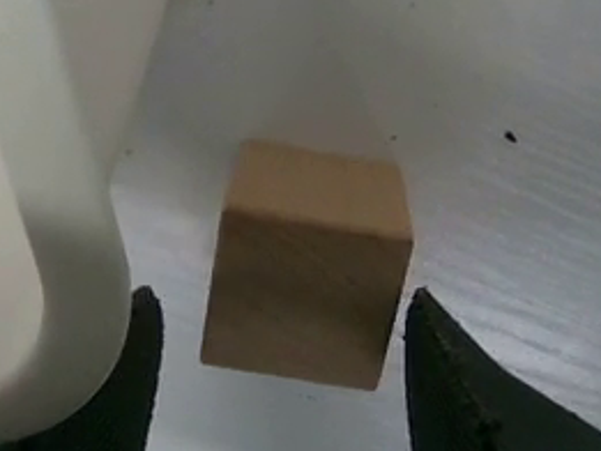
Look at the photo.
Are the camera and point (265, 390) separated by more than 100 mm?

Yes

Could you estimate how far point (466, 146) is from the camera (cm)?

Its depth is about 16.4 cm.

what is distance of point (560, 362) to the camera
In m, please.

It's about 0.183 m away.

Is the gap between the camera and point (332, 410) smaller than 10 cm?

No

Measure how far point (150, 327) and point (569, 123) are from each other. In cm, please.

My estimate is 8.2 cm.

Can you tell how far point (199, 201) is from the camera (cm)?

It's 17.0 cm away.

